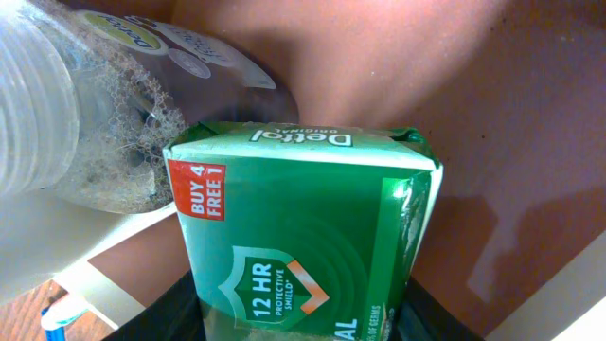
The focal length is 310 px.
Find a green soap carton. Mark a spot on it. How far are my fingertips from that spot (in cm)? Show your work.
Where the fingertips would meet: pixel (299, 281), depth ≈ 9.5 cm
Green soap carton: pixel (306, 199), depth ≈ 5.8 cm
Ahead = object depth − fingertip depth = 5.8 − 9.5 = -3.7 cm
Right of the fingertips ≈ 0.1 cm
Down from the fingertips ≈ -2.9 cm
Distance = √(ahead² + right² + down²) = √((-3.7)² + 0.1² + (-2.9)²) = 4.7 cm
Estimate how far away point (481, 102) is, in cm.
13.7
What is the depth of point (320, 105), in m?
0.162
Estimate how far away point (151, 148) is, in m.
0.079
